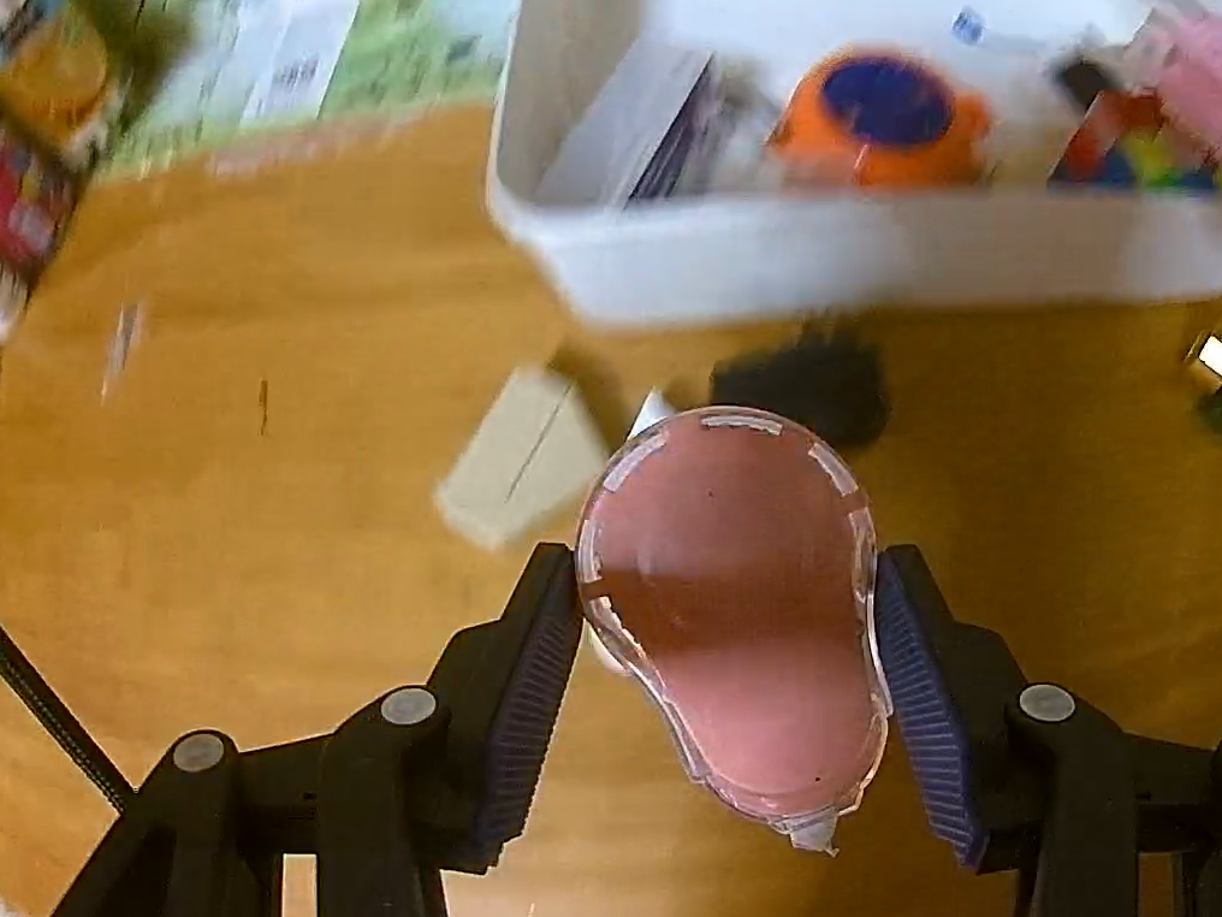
(1) Distance, the pink teardrop-shaped case seen at (722, 533) to the orange round toy seen at (876, 120)?
[1] 21.0 centimeters [2] 39.4 centimeters
Solution: 1
(2) Planning a pinch grasp on the pink teardrop-shaped case: how wide is it?
[1] 2.1 centimeters [2] 7.8 centimeters [3] 14.8 centimeters [4] 4.1 centimeters
Solution: 4
(3) Which is closest to the camera between the pink teardrop-shaped case and the orange round toy?
[1] the pink teardrop-shaped case [2] the orange round toy
Solution: 1
